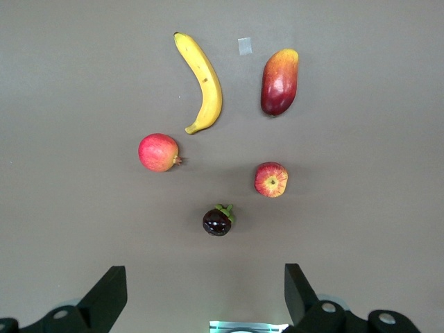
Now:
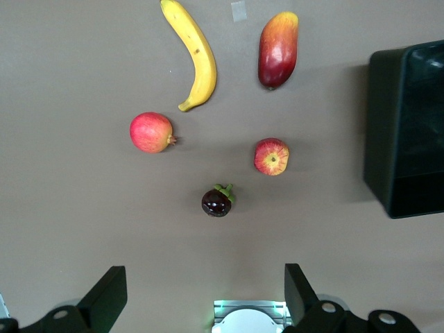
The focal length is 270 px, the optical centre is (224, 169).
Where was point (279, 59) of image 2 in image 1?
[281, 90]
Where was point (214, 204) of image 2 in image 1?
[215, 223]
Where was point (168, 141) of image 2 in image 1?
[174, 161]
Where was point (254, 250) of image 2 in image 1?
[252, 271]
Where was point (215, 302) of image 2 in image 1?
[211, 323]
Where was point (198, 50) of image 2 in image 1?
[206, 79]
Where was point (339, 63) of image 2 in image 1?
[335, 95]
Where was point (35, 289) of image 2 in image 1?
[31, 303]
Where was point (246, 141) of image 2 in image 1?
[247, 164]
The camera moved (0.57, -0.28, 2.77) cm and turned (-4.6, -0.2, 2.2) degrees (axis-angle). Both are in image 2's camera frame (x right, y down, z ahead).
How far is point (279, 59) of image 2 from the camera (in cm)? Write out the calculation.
In image 1: (281, 90)
Lens distortion: small
Without the rotation = (281, 90) rotated by (4.6, 0.2, -2.2) degrees = (280, 64)
Parallax in y = 64 - 59 = 5 px, too small to triangulate
Depth ≈ 43.3 cm
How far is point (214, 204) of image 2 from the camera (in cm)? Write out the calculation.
In image 1: (215, 223)
Lens distortion: small
Without the rotation = (215, 223) rotated by (4.6, 0.2, -2.2) degrees = (218, 201)
Parallax in x = 218 - 214 = 4 px, too small to triangulate
Depth ≈ 53.2 cm
